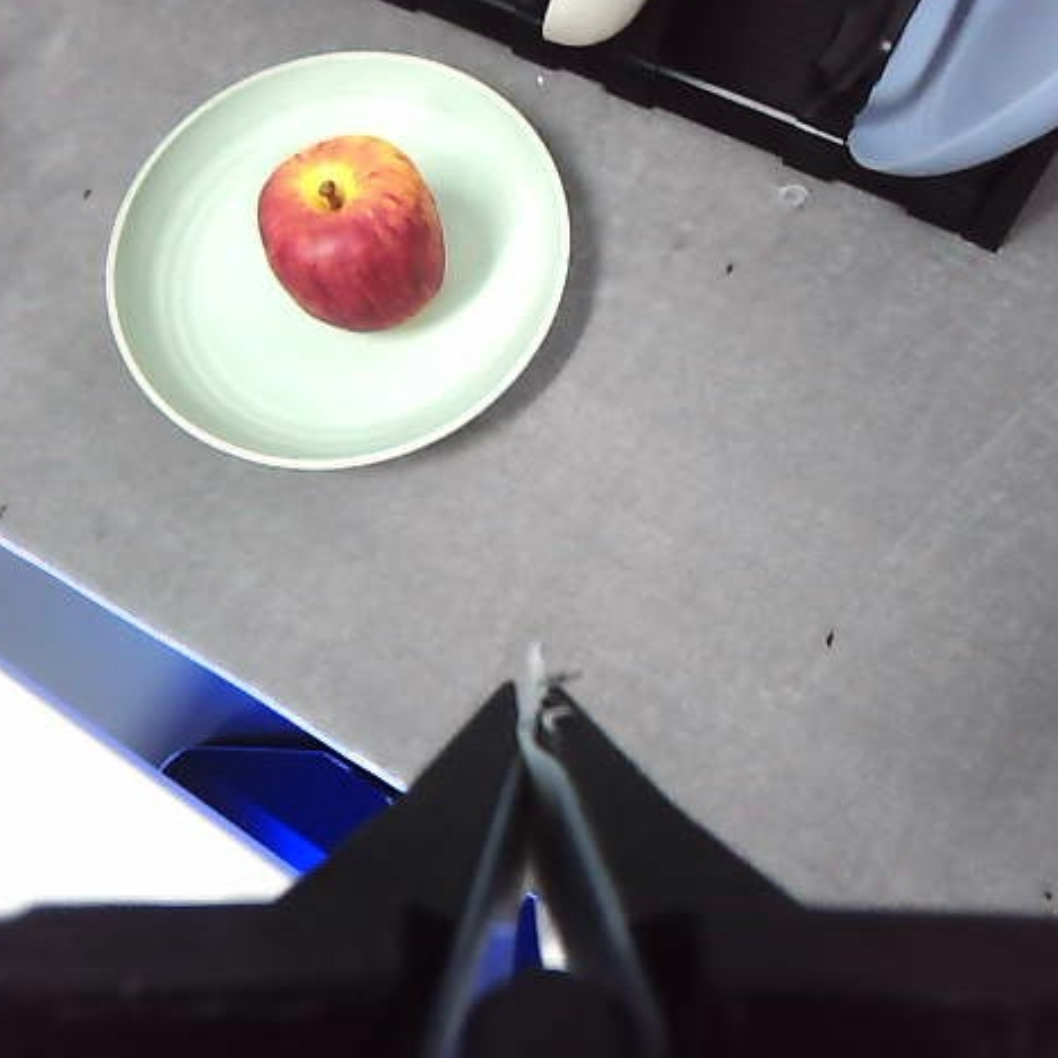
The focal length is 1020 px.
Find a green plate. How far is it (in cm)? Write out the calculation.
Location: (272, 385)
Edges: (109, 259), (566, 259)
Apparent span = 566 - 109 = 457 px
Physical span: about 19.6 cm
Distance from the camera = focal length * physical span / apparent span = 1020 * 19.6 / 457 = 43.7 cm
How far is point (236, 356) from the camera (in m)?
0.442
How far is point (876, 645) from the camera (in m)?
0.389
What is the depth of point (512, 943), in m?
0.117
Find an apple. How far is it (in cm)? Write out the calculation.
Location: (351, 233)
Edges: (309, 147), (396, 321)
Apparent span = sqrt((396 - 309)^2 + (321 - 147)^2) = 195 px
Physical span: about 7.3 cm
Distance from the camera = focal length * physical span / apparent span = 1020 * 7.3 / 195 = 38.2 cm
